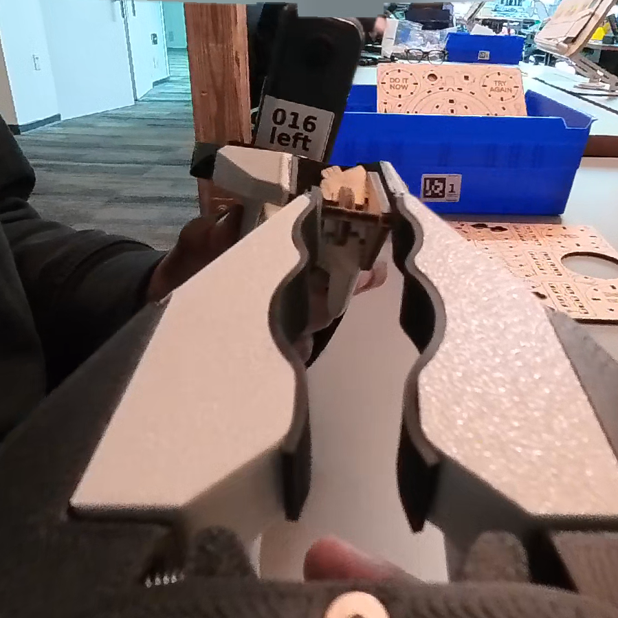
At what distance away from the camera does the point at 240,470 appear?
0.234 ft

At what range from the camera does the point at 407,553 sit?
22.5 cm

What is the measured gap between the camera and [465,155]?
1.679ft

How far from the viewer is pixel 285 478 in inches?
2.95

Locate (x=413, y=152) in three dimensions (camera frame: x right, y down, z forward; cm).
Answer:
(10.4, -15.4, 51.4)

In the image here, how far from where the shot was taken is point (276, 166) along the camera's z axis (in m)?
0.163

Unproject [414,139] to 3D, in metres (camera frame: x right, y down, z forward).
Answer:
(0.103, -0.164, 0.505)

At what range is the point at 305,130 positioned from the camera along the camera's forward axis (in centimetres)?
29.2

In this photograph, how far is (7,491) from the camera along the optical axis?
0.072 m

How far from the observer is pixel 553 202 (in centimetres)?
53.6

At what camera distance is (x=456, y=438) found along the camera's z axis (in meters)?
0.073
